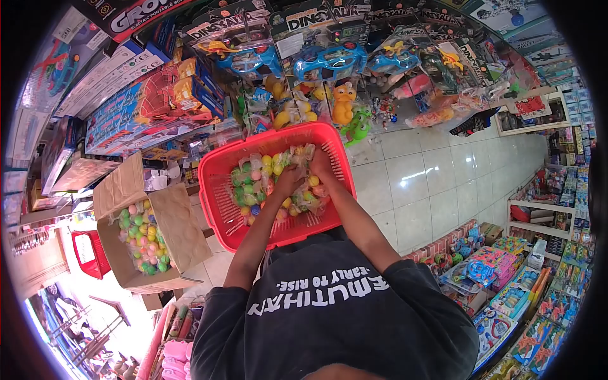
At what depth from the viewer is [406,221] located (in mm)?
1449

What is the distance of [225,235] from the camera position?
1.677 feet

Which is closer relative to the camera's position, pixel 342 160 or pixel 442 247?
pixel 342 160

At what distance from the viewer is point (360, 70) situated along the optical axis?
1.211 feet

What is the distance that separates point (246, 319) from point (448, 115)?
121.5 centimetres

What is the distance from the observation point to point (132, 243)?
597mm

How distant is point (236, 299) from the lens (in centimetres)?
27.3

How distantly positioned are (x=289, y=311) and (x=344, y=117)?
0.718 metres

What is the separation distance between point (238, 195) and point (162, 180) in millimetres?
956

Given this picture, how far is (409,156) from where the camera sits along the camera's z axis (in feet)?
4.758

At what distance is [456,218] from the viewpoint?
149.2 cm

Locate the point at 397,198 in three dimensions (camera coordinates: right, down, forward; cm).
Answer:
(72.9, 6.0, 140.9)

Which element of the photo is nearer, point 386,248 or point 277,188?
point 386,248

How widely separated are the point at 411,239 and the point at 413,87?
120.9cm

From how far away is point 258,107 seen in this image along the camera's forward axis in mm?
638

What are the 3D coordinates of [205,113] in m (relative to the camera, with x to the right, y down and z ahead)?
(-0.229, -0.179, 0.383)

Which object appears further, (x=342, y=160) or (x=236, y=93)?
(x=236, y=93)

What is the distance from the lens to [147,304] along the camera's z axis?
0.919 meters

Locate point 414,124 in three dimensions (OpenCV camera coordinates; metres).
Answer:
(0.674, -0.408, 1.015)

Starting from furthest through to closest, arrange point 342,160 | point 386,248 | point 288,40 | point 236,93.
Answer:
point 236,93
point 342,160
point 386,248
point 288,40

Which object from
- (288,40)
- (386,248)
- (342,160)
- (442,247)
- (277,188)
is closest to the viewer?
(288,40)

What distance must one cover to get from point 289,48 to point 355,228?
1.294 ft

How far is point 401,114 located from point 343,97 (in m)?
0.841
